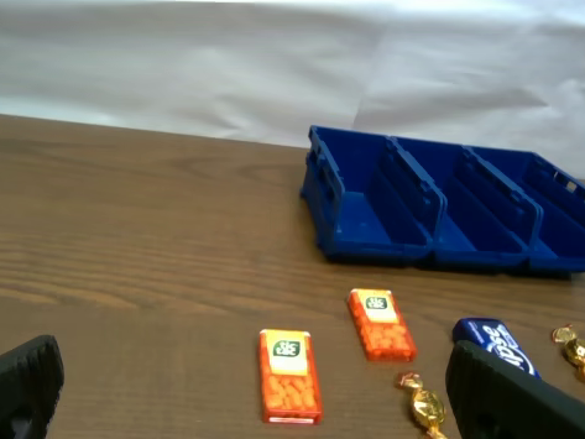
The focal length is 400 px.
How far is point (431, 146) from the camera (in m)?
0.489
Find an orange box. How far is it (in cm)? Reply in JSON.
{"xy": [288, 377], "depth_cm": 26.5}
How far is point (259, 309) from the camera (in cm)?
32.9
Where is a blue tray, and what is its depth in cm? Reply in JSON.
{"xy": [418, 202], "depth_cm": 39.2}
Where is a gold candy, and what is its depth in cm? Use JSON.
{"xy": [426, 402], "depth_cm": 26.4}
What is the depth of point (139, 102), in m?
0.575
